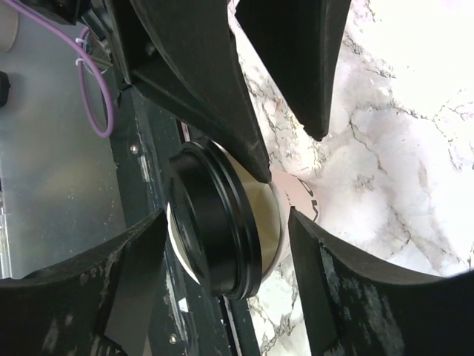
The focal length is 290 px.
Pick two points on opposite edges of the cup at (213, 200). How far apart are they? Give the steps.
Physical size: about 7.6 cm
Edge pixels: (171, 166), (283, 258)
Size in the image = sqrt((283 - 171)^2 + (258 - 166)^2) = 145 px
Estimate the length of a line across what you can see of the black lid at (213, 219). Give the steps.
Physical size: about 8.1 cm
Edge pixels: (189, 142), (238, 298)
Size in the image = sqrt((238 - 189)^2 + (298 - 142)^2) = 164 px
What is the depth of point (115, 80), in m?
0.408
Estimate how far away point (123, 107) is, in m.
0.401
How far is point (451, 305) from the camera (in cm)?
4.1
